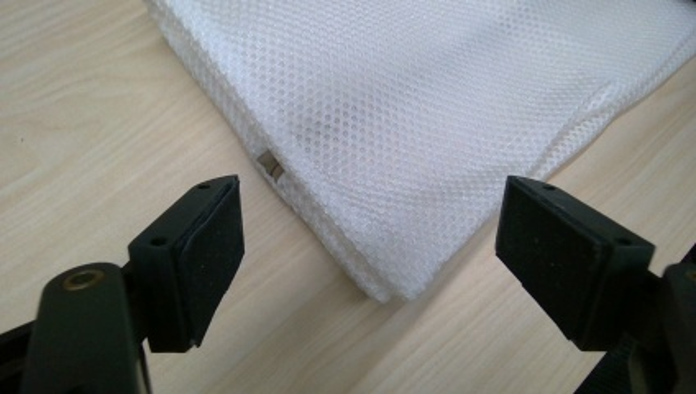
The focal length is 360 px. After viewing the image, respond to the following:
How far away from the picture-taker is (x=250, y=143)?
0.170 meters

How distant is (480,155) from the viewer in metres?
0.179

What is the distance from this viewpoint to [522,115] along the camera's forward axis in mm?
192

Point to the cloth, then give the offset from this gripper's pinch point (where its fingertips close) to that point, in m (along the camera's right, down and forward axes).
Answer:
[427,107], offset (0.031, -0.049, 0.073)

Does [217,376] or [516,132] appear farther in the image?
[516,132]

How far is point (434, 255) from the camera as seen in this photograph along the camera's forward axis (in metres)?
0.161

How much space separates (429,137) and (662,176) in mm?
134

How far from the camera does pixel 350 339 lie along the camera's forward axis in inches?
6.06

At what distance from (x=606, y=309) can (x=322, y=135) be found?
13.0 centimetres

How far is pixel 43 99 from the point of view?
169 millimetres

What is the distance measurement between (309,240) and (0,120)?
0.153 m

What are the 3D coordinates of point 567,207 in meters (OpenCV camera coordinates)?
(0.051, 0.002, 0.082)

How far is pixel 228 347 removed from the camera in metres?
0.148

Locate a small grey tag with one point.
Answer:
(271,164)

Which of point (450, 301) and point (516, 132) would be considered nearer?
point (450, 301)

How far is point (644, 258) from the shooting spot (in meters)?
0.068

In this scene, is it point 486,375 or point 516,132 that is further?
point 516,132

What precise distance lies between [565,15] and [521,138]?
0.097 m

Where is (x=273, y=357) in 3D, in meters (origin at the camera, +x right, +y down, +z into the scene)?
(-0.031, 0.067, 0.149)
